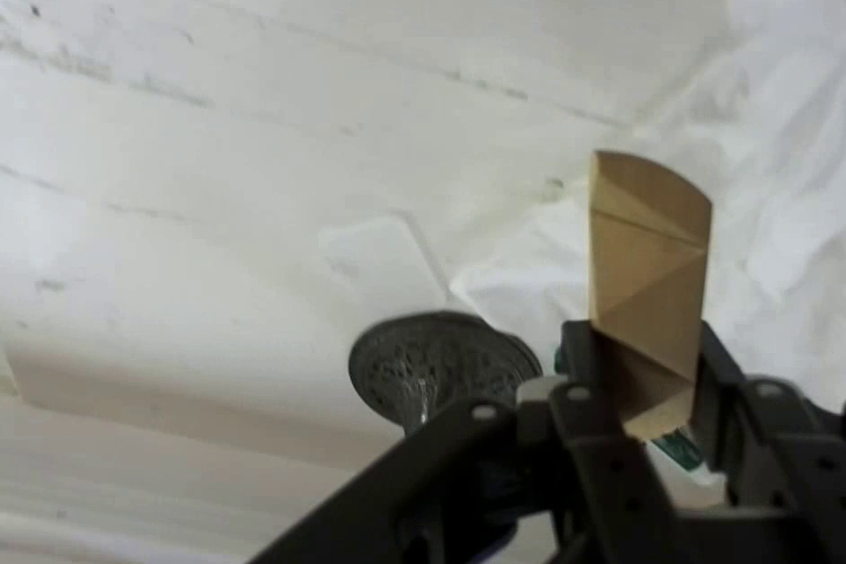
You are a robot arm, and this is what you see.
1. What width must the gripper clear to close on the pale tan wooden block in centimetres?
Close to 2.6 cm.
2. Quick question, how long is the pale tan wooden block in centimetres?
Maybe 6.5 cm.
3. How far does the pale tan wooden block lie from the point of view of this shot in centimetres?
Estimated at 14.7 cm.
